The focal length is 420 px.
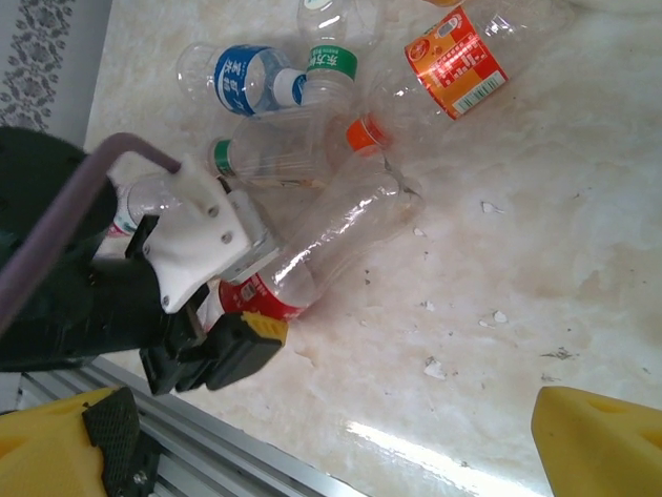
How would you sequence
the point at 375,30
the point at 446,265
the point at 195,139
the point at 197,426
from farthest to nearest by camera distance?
1. the point at 195,139
2. the point at 197,426
3. the point at 375,30
4. the point at 446,265

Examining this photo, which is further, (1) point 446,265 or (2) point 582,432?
(1) point 446,265

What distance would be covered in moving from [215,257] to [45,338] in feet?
0.286

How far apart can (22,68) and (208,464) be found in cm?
67.6

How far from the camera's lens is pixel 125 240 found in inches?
21.34

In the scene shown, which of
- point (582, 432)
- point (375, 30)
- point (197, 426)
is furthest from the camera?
point (197, 426)

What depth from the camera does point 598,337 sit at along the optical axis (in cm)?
22.9

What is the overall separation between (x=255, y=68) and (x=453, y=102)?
0.176m

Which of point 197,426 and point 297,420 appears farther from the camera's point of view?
point 197,426

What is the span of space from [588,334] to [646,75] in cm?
15.2

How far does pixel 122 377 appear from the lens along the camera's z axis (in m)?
0.514

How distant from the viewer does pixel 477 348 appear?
26.6 cm

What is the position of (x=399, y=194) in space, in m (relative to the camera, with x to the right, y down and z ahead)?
(0.045, -0.035, 0.273)

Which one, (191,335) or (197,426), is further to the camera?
(197,426)

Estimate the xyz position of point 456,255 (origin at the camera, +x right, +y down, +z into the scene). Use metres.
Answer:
(0.086, 0.005, 0.283)

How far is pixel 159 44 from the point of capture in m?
0.577

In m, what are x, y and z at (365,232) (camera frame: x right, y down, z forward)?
(0.023, -0.011, 0.285)

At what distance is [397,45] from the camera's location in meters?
0.337

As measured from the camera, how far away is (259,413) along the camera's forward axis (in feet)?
1.206

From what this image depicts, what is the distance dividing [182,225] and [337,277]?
0.475ft

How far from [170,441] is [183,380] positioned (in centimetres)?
23.2

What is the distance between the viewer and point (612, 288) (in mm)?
228

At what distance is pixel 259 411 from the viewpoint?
1.207ft
